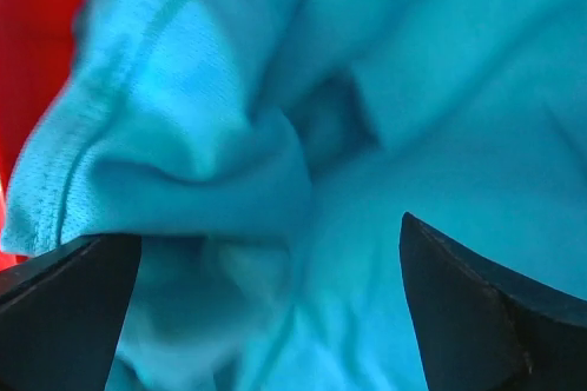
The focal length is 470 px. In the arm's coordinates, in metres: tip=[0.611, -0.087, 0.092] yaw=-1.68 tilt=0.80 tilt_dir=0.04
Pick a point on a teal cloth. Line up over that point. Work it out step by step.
Teal cloth: pixel (299, 74)
Spot straight below the gripper: (293, 199)
Error right in the image ≈ 0.004 m
Error up in the image ≈ 0.053 m
Image right, in the arm's axes = (cos(yaw), sin(yaw)) = (cos(-1.68), sin(-1.68)) = (-0.109, -0.994)
Image up, in the arm's axes = (-sin(yaw), cos(yaw)) = (0.994, -0.109)
Move = error right · image right + error up · image up = 0.004 · (-0.109, -0.994) + 0.053 · (0.994, -0.109) = (0.052, -0.010) m
New position = tip + move = (0.611, -0.087) + (0.052, -0.010) = (0.663, -0.097) m
Distance to move = √(0.052² + (-0.010)²) = 0.053 m
Lined up before moving (within 0.02 m)? 0.053 ≥ 0.02, so no
